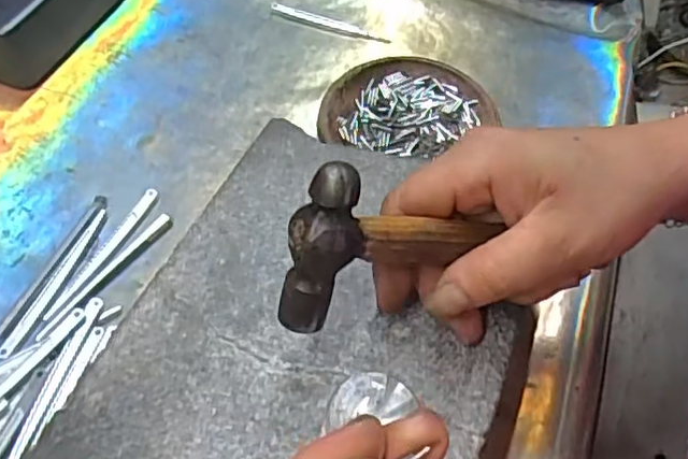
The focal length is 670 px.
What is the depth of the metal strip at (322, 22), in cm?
49.8
